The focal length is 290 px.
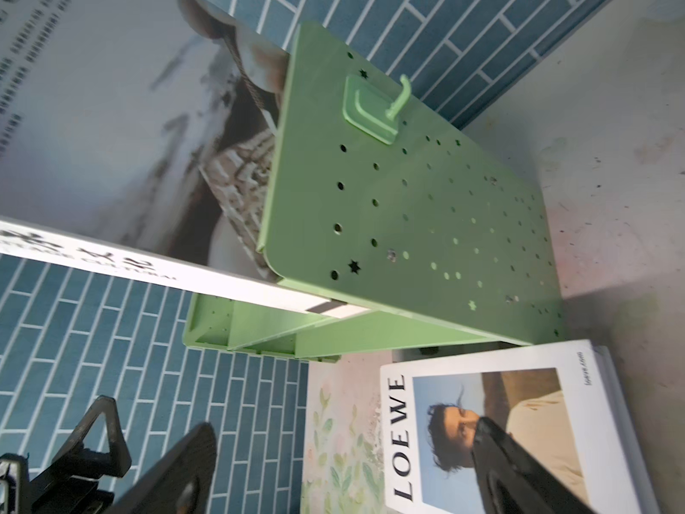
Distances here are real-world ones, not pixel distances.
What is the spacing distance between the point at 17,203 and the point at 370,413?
23.40 inches

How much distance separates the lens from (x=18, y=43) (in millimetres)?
134

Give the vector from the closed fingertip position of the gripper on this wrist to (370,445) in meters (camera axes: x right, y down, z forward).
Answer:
(0.057, 0.294, 0.466)

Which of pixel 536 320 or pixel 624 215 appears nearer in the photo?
pixel 536 320

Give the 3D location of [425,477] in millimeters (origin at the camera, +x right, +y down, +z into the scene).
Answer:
(101, 252, 346)

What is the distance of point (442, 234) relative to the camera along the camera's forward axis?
0.817 ft

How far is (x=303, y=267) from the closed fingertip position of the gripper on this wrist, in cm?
8.9

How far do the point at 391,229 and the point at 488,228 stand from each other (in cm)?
13.6

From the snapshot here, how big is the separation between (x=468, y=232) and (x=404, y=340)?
0.167 meters

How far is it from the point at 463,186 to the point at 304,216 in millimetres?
187

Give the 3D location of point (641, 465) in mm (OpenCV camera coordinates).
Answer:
(252, 164, 240)

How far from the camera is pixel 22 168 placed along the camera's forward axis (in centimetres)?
12.3

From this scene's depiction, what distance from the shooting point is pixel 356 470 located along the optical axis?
57.3cm

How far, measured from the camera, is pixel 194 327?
0.569m

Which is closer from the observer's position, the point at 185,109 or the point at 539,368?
the point at 185,109

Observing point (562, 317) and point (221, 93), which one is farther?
point (562, 317)

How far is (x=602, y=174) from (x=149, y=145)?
454 millimetres

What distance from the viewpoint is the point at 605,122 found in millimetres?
363

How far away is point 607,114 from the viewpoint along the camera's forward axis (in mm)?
364

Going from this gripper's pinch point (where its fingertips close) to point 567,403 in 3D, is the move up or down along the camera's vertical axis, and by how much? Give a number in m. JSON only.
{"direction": "down", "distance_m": 0.066}

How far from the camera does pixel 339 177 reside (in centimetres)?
19.9

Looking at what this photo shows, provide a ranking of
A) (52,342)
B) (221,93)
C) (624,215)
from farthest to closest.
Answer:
(52,342) > (624,215) > (221,93)

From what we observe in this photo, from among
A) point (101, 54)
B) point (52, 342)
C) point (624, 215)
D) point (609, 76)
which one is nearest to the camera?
point (101, 54)

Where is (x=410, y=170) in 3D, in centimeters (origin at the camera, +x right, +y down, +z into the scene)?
(5.7, -6.7, 24.8)

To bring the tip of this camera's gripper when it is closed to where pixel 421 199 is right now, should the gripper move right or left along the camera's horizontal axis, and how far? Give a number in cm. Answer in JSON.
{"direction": "right", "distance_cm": 6.8}

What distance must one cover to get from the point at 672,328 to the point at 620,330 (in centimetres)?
3.6

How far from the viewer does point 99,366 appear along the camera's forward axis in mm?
647
